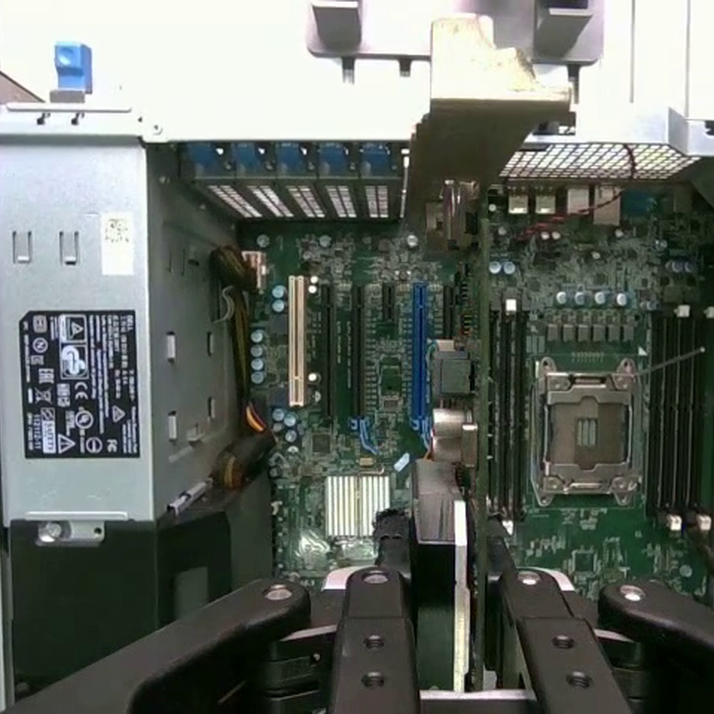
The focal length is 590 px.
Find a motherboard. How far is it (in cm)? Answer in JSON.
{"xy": [597, 338], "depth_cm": 39.9}
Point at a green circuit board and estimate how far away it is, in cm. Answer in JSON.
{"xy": [339, 464], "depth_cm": 40.0}
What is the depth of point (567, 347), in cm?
40.0
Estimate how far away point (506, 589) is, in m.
0.106
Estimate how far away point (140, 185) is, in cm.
24.9
